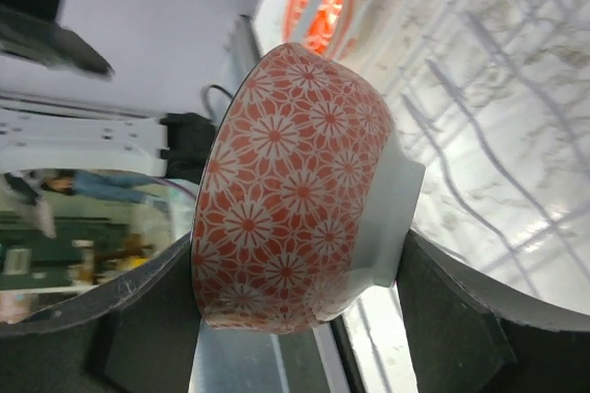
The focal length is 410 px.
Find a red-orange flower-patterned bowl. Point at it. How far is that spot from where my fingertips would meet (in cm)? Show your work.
Where the fingertips would meet: at (301, 237), depth ~ 14.9 cm
Red-orange flower-patterned bowl: at (310, 187), depth ~ 11.5 cm
Ahead = object depth - fingertip depth = 11.5 - 14.9 = -3.4 cm
Right of the fingertips ~ 0.3 cm
Down from the fingertips ~ -1.9 cm
Straight-line distance = sqrt(ahead**2 + right**2 + down**2) = sqrt((-3.4)**2 + 0.3**2 + (-1.9)**2) = 3.9 cm
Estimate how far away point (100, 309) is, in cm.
7.7
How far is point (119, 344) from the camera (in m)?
0.077
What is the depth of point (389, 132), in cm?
13.7
